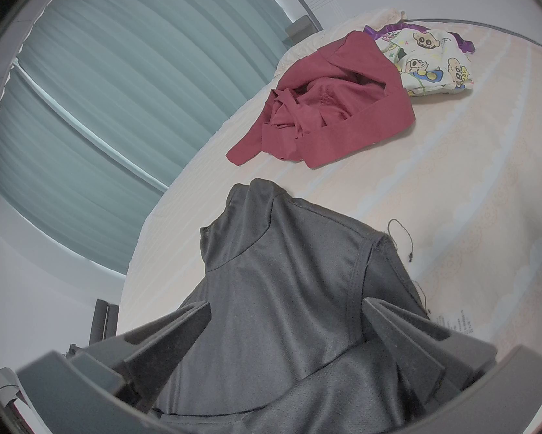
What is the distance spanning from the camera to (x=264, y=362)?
13.1 cm

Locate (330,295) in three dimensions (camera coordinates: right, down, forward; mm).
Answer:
(51, 67, 132)

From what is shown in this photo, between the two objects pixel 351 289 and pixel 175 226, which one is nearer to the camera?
pixel 351 289

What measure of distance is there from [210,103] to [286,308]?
148.0 centimetres

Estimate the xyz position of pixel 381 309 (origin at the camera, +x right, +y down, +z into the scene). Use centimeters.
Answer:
(5.6, 4.7, 6.9)

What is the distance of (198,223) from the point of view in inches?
15.78

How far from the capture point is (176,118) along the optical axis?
1128 millimetres

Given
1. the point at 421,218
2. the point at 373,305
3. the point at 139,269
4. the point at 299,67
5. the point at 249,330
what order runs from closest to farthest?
1. the point at 373,305
2. the point at 421,218
3. the point at 249,330
4. the point at 299,67
5. the point at 139,269

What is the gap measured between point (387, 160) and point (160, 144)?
1574 mm

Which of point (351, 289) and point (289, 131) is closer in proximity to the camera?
point (351, 289)

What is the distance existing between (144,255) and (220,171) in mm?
584

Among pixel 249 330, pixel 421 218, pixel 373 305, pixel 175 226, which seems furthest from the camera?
pixel 175 226

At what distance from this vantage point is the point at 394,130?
5.86 inches

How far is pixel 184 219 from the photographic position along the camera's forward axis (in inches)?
19.40

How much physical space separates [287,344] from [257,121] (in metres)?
0.371

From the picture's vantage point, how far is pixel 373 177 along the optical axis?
0.163m

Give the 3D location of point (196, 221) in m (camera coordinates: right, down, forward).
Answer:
(-0.194, 0.011, 0.419)

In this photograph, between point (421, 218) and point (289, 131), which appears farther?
point (289, 131)

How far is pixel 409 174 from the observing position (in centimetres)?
13.6

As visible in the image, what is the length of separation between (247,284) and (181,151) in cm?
146.8

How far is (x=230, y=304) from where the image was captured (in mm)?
196

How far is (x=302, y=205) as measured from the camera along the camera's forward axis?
0.198m

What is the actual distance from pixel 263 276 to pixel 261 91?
42.19 inches
